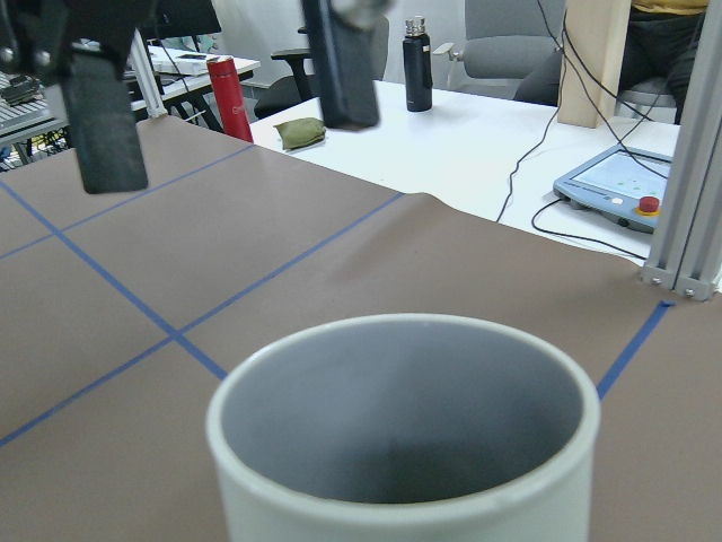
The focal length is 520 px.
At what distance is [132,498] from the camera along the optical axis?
43.2cm

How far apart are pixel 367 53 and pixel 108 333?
0.492 metres

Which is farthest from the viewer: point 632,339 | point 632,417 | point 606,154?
point 606,154

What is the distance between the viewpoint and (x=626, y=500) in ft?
1.246

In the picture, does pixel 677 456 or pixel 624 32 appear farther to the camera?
pixel 624 32

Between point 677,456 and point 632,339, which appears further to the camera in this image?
point 632,339

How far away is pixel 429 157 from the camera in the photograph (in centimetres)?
116.0

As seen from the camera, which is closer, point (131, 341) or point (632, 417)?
point (632, 417)

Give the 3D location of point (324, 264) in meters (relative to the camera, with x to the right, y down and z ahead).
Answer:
(-0.050, -0.006, 0.680)

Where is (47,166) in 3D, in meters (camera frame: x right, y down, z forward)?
(-0.676, -0.221, 1.119)

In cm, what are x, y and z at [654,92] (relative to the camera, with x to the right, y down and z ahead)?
(78.5, -47.6, 139.7)

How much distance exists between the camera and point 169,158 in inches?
41.92

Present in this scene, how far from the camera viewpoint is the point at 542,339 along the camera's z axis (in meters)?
0.523

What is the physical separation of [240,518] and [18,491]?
43.4 centimetres

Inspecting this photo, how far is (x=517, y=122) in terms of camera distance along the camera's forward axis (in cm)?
125.7

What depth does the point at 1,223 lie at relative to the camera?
0.912 metres

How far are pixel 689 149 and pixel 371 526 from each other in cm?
48.4

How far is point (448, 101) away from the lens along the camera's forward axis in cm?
144.0

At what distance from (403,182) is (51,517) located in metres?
0.831

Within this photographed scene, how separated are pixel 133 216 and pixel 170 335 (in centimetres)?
35.0

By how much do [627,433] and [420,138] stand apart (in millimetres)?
943

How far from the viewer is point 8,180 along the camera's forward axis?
3.565 ft

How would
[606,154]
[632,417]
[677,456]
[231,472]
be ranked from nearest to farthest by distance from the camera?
[231,472] → [677,456] → [632,417] → [606,154]
